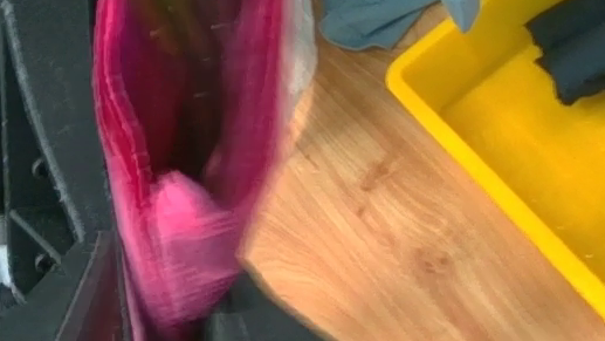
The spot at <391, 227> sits 23 inches from the camera.
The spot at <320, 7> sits 28 inches from the camera.
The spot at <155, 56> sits 4 inches from the camera.
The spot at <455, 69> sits 23 inches from the camera.
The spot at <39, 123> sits 7 inches from the camera.
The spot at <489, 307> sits 21 inches from the camera.
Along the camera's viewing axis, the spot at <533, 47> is 24 inches out.
